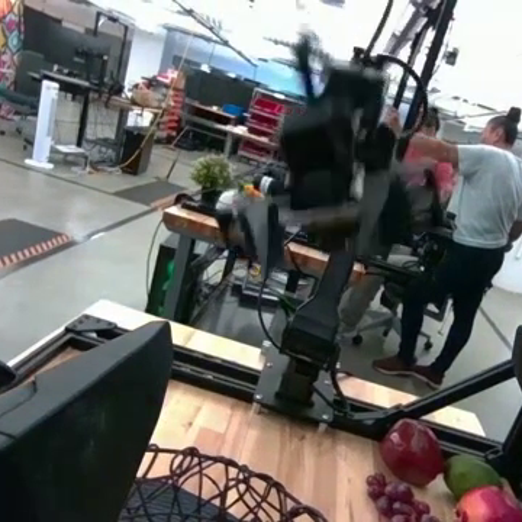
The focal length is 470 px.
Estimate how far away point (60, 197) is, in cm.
415.5
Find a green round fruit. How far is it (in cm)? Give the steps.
Position in the image: (470, 473)
Opposite edges: (446, 481), (490, 466)
Size in pixels = √((490 − 446)² + (481 − 466)²) = 46 px
Actual size ≈ 6.5 cm
Distance = focal length × actual size ÷ size in pixels = 470 × 6.5 ÷ 46 = 66.4 cm
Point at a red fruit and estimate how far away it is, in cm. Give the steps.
Position in the image: (409, 448)
Opposite edges: (390, 430), (436, 476)
Size in pixels = √((436 − 390)² + (476 − 430)²) = 65 px
Actual size ≈ 8.5 cm
Distance = focal length × actual size ÷ size in pixels = 470 × 8.5 ÷ 65 = 61.5 cm
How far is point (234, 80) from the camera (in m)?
5.37
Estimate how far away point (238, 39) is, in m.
5.27
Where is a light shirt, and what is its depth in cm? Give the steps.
Position in the image: (489, 202)
Opposite edges: (482, 246), (498, 148)
Size in pixels = √((498 − 482)² + (246 − 148)²) = 99 px
Actual size ≈ 50.0 cm
Distance = focal length × actual size ÷ size in pixels = 470 × 50.0 ÷ 99 = 237.4 cm
